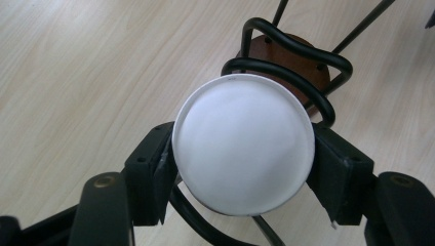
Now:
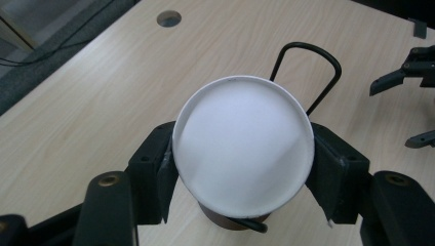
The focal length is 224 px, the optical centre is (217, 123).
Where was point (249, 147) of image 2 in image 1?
moved
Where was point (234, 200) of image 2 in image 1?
moved
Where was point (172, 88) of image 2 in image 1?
[141, 29]
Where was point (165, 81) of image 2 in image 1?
[131, 19]
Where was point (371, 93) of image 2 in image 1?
[430, 23]
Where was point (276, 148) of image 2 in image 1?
moved
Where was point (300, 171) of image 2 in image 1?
moved
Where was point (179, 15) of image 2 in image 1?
out of view
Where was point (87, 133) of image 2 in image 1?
[31, 99]
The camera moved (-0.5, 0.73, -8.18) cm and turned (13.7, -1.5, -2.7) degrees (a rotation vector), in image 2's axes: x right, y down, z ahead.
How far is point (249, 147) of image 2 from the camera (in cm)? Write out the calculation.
Match in image 1: it moved, so can't triangulate
Estimated depth ≈ 8.3 cm
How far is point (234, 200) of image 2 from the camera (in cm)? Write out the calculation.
Match in image 1: it moved, so can't triangulate
Estimated depth ≈ 8.2 cm
